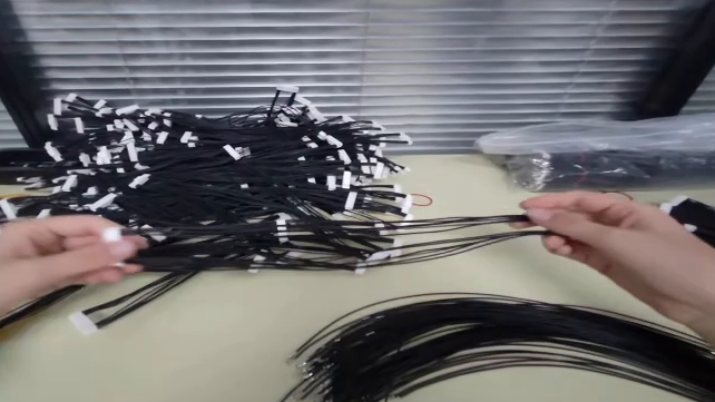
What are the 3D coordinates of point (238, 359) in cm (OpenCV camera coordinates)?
(-8.4, 14.5, 23.9)

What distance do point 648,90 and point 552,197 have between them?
0.544 meters

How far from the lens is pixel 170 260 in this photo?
1.046 feet

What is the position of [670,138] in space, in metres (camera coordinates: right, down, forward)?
(0.399, -0.111, 0.523)

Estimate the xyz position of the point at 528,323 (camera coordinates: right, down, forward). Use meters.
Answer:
(0.127, 0.124, 0.300)

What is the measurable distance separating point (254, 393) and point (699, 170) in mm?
619

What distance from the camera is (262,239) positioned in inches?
14.16

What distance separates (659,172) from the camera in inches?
20.12

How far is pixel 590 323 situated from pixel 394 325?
151 mm

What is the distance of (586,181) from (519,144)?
0.102 m

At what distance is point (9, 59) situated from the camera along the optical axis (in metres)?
0.424

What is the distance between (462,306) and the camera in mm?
309

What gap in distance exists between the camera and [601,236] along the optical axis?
0.810ft

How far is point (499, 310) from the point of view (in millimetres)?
311

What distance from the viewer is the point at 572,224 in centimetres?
26.1

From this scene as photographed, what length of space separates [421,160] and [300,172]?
0.240 metres

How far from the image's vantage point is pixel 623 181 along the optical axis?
51.6 cm
